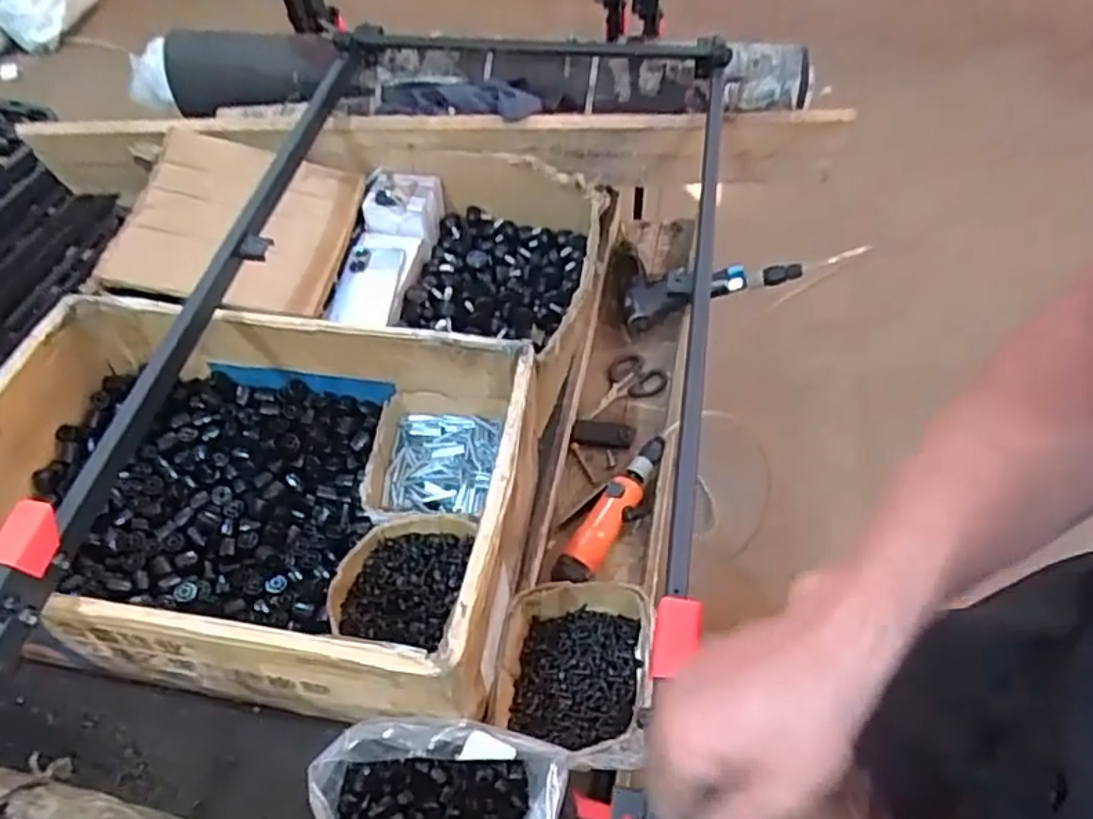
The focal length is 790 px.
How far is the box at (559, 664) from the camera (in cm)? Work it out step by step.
Edges: (581, 582), (581, 769)
True span ≈ 17.1 cm
Apparent span = 769 - 582 = 187 px
Distance from the camera = focal length × true span / apparent span = 790 × 17.1 / 187 = 72.2 cm
